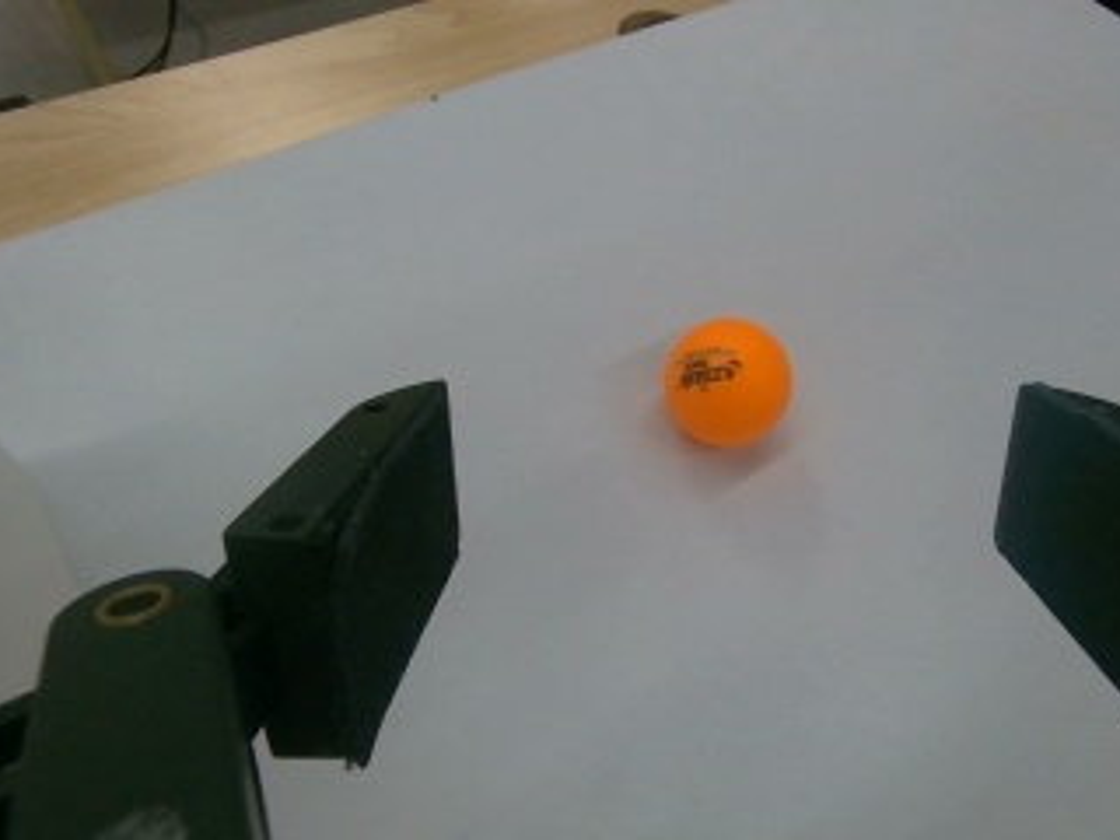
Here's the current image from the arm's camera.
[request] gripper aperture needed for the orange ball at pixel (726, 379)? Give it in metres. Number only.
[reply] 0.037
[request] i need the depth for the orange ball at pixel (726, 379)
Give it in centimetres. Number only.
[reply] 22.2
